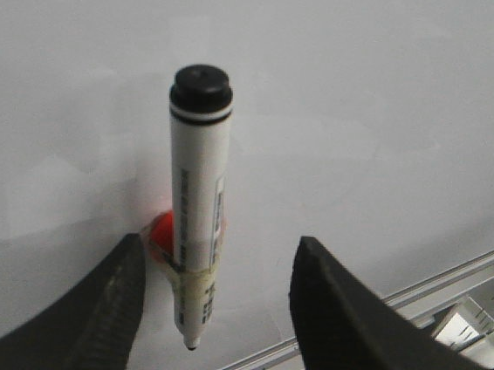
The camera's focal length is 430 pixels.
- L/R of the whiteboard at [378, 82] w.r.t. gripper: right
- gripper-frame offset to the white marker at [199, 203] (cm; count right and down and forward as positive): (-0.6, -1.6, +0.5)
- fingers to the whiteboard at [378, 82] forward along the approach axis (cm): 7.5
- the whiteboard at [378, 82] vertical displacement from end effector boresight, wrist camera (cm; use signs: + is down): -3.3
